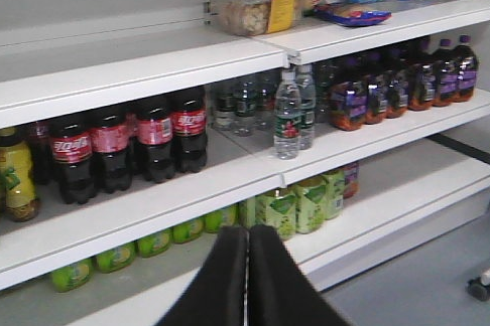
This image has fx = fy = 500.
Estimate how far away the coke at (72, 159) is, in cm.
95.8
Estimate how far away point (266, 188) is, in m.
1.169
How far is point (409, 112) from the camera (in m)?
1.484
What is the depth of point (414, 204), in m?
1.501
